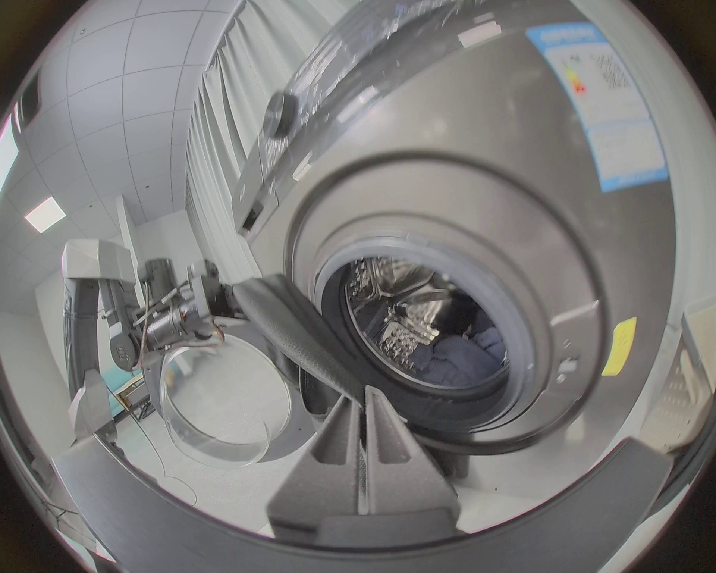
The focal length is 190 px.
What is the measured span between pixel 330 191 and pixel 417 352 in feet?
1.684

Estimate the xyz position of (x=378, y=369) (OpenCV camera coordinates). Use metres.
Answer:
(0.041, 0.182, 0.403)

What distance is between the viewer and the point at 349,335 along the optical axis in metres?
0.393

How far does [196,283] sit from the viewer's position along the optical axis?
0.586 feet

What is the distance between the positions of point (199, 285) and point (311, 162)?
18.5 centimetres

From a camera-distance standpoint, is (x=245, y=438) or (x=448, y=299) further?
(x=448, y=299)

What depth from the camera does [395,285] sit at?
0.578 m

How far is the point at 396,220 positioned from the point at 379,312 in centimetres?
44.0

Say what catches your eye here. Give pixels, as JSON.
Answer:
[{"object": "fabric", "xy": [299, 335]}]

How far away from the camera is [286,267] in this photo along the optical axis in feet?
1.089

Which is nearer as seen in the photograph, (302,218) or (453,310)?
(302,218)

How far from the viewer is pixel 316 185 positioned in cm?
20.1

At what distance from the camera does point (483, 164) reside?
0.104 m

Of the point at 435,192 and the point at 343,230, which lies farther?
the point at 343,230

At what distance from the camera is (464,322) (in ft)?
1.771

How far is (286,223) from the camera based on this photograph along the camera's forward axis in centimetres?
26.9

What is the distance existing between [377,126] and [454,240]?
0.114 meters

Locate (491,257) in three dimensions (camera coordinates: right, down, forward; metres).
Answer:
(0.104, -0.022, 0.135)
